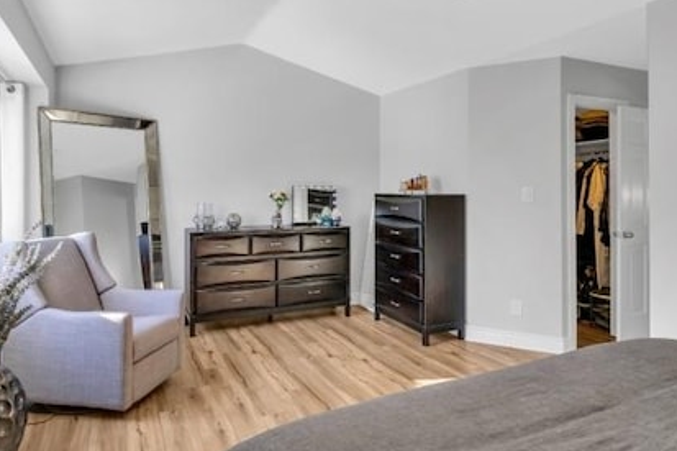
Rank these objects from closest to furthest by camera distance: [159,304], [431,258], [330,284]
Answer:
[159,304], [431,258], [330,284]

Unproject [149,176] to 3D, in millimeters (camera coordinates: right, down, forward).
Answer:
(-1687, -455, 4359)

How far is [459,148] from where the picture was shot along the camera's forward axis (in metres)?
4.02

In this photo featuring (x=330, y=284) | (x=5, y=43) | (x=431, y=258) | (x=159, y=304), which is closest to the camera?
(x=5, y=43)

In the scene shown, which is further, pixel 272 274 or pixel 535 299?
pixel 272 274

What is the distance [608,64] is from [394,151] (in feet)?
6.78

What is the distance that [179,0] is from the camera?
3170 millimetres

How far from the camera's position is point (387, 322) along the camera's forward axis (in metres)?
4.58

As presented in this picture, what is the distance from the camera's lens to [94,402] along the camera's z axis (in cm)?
263

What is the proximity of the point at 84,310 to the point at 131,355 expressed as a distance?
0.64 meters

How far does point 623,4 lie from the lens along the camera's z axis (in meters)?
2.60

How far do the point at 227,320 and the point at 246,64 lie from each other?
244cm

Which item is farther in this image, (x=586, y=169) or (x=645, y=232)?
(x=586, y=169)

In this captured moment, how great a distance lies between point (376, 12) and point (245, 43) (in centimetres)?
173

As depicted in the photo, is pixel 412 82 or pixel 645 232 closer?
pixel 645 232

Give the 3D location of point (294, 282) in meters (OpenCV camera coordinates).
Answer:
(-0.40, 0.51, 4.55)

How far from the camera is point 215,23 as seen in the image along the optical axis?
3844 millimetres

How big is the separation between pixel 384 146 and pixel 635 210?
2404 mm

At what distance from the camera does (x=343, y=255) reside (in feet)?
15.6

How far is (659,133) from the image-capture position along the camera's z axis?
8.47 feet

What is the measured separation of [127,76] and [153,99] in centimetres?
29

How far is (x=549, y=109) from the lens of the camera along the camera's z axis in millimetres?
3579

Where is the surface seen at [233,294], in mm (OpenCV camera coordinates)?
(-902, 578, 4278)
